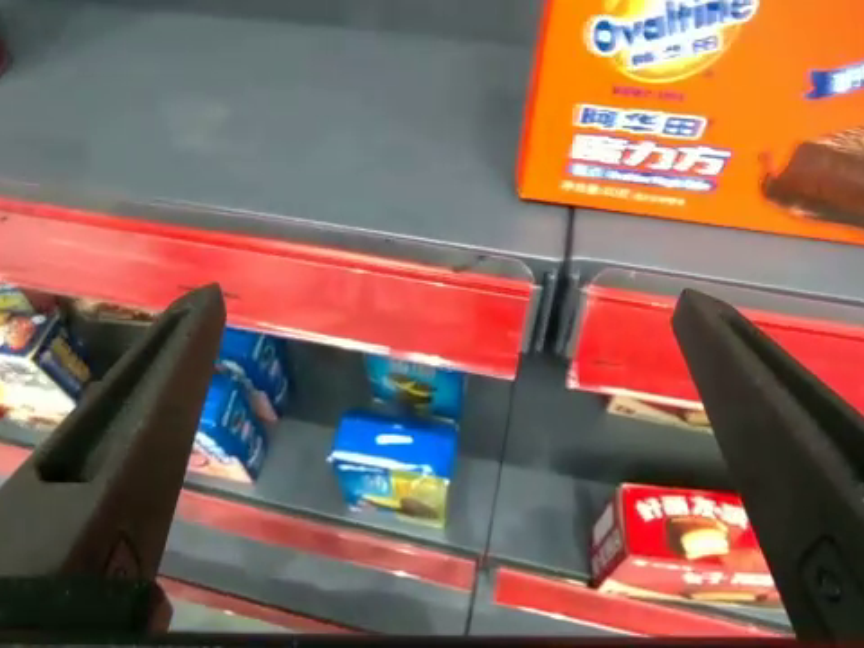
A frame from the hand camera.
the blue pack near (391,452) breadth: 9.9 centimetres
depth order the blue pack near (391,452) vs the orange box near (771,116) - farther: the blue pack
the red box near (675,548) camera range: 44.4 centimetres
